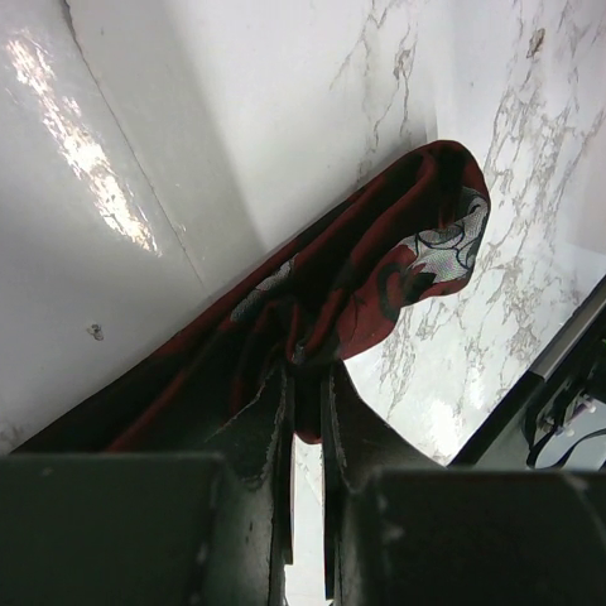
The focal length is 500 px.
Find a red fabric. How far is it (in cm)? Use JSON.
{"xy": [398, 245], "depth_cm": 13.3}
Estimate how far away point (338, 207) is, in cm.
14.8
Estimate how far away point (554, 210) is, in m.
0.27
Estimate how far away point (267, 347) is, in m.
0.13
